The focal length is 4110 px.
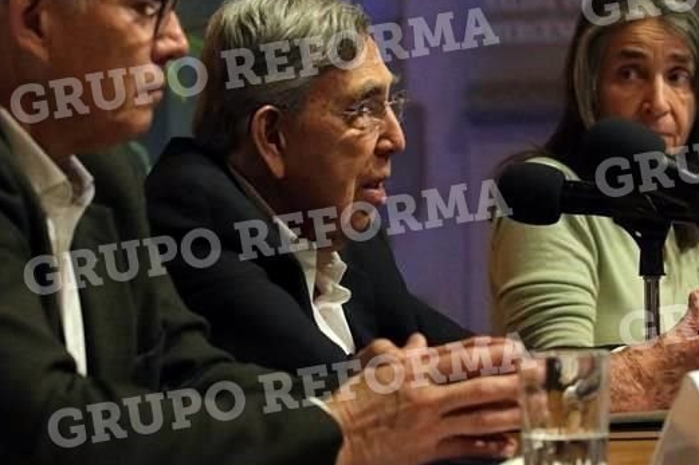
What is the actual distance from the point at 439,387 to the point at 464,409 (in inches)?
1.2

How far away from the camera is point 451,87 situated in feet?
36.9

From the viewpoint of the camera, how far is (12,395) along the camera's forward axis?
3557 millimetres

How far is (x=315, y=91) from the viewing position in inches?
230

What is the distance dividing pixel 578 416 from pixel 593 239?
3.83 meters

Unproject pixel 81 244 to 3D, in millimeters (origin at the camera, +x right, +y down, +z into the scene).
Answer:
(-284, 13, 4350)

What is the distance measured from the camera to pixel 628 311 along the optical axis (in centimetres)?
713

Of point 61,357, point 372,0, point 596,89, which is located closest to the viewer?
point 61,357

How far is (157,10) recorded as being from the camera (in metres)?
4.38

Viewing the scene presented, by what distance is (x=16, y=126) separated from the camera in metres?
4.13

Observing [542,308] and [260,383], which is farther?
[542,308]

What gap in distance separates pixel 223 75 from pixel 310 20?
0.15 meters

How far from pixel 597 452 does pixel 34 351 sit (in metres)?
0.59

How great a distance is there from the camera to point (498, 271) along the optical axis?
6996 millimetres

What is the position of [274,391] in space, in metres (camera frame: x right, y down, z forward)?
(-0.08, 0.16, 4.16)

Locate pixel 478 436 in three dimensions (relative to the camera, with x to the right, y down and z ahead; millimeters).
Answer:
(117, 186, 3743)

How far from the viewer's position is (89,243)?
437 cm

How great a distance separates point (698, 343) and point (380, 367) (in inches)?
40.5

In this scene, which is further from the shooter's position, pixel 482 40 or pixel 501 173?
pixel 482 40

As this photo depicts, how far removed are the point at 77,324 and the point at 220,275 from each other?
1.16 metres

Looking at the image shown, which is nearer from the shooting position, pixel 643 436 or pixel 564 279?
pixel 643 436

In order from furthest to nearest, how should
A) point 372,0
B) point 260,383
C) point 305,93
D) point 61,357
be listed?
point 372,0 → point 305,93 → point 260,383 → point 61,357

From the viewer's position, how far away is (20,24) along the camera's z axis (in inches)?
167
